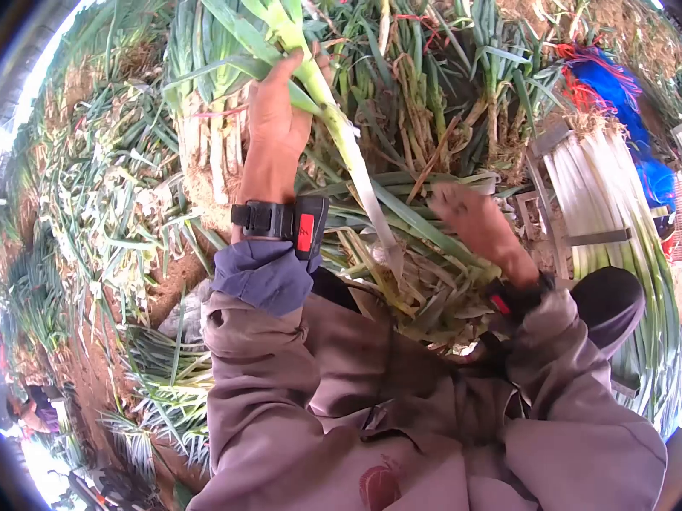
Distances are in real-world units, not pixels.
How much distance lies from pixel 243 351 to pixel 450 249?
46.8 centimetres

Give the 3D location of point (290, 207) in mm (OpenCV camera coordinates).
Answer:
(-53, -50, 269)

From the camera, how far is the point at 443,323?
551 mm

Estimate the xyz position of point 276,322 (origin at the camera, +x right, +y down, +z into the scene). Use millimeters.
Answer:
(-67, 68, 258)

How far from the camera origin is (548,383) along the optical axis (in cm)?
22.1

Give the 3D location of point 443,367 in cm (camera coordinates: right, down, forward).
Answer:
(14.8, 16.7, 34.1)

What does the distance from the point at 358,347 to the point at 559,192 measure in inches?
25.06

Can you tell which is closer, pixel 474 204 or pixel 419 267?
pixel 474 204

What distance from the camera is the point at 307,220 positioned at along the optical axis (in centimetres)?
26.7

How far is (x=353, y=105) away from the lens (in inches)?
31.16

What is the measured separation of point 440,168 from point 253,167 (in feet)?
2.044

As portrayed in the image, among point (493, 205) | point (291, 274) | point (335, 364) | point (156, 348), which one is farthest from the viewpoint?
point (156, 348)

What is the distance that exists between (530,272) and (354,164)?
0.275 meters

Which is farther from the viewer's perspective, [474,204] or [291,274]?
[474,204]

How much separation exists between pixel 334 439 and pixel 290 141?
1.043 ft

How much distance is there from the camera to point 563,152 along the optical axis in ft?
1.411

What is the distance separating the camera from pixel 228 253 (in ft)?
0.817

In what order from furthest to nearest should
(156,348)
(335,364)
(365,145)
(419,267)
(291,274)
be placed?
(156,348)
(365,145)
(419,267)
(335,364)
(291,274)

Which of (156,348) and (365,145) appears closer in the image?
(365,145)

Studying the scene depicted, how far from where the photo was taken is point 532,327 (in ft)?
0.874

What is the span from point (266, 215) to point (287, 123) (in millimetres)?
99

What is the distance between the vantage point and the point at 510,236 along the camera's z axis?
0.293 meters

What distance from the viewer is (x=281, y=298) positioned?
0.242 meters
